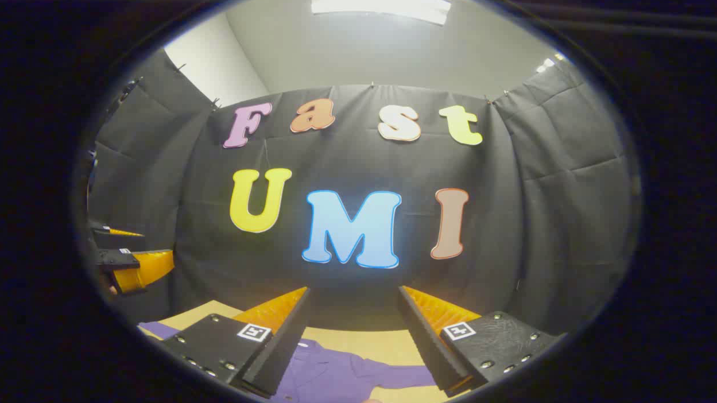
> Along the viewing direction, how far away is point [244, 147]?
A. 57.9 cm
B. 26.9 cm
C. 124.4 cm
A. 57.9 cm
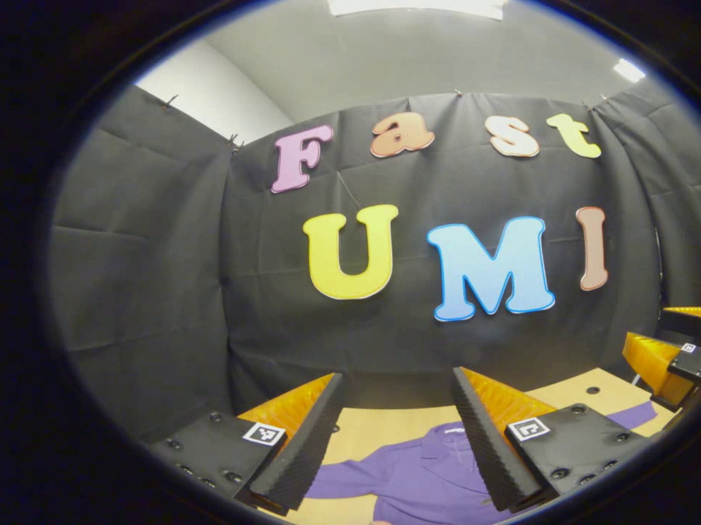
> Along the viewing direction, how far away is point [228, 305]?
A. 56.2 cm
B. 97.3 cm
B. 97.3 cm
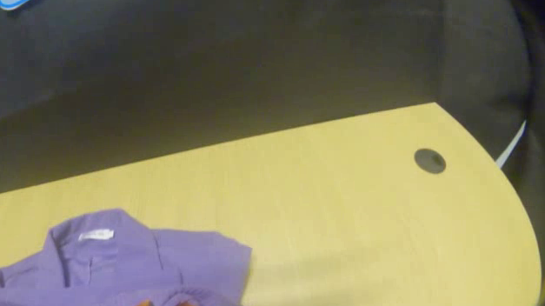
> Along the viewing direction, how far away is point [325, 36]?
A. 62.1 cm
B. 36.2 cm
B. 36.2 cm
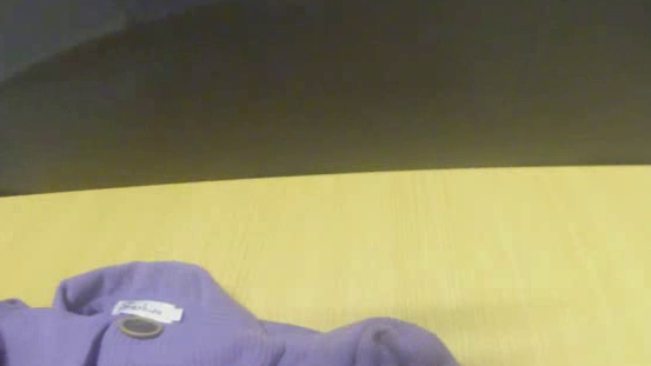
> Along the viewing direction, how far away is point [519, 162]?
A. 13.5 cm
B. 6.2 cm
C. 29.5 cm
C. 29.5 cm
